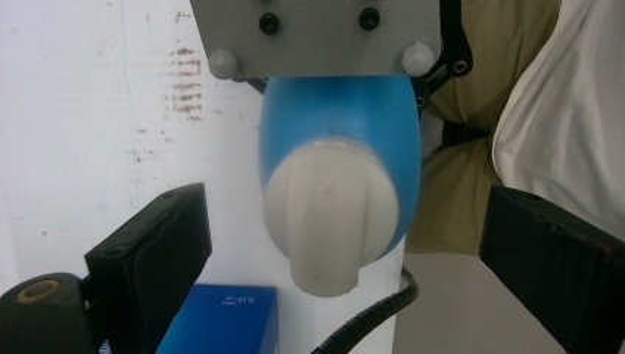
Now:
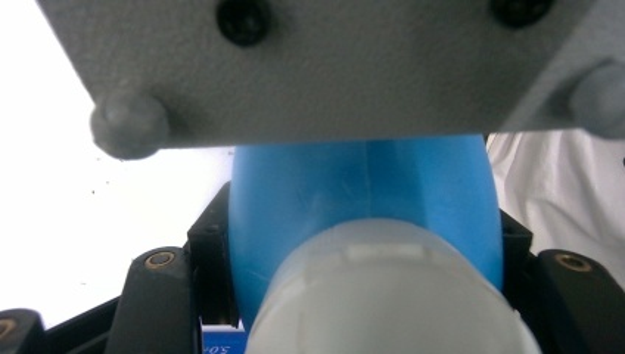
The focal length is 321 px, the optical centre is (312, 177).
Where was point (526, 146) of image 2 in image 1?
[537, 127]
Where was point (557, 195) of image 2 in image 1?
[562, 174]
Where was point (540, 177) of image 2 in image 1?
[547, 157]
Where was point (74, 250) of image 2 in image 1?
[120, 204]
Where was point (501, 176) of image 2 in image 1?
[511, 154]
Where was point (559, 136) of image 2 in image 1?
[569, 117]
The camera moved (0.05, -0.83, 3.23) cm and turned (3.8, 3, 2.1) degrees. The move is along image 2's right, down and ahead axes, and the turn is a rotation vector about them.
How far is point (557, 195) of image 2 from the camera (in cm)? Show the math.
In image 1: (562, 174)
Lens distortion: small
With the camera's turn undone = (562, 174) rotated by (-3.8, -3, -2.1) degrees = (536, 186)
Shift in x = 536 - 557 = -21 px
Pixels from centre = 536 - 312 = 224 px
Depth = (focal length · move right - pixels from centre · move ahead) / shift = (321 · 0.05 - 224 · 3.23) / (-21) = (16.05 - 723.52) / (-21) = -707.47 / (-21) = 33.7 cm
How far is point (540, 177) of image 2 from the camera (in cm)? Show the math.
In image 1: (547, 157)
Lens distortion: small
With the camera's turn undone = (547, 157) rotated by (-3.8, -3, -2.1) degrees = (521, 171)
Shift in x = 521 - 540 = -19 px
Pixels from centre = 521 - 312 = 209 px
Depth = (focal length · move right - pixels from centre · move ahead) / shift = (321 · 0.05 - 209 · 3.23) / (-19) = (16.05 - 675.07) / (-19) = -659.02 / (-19) = 34.7 cm
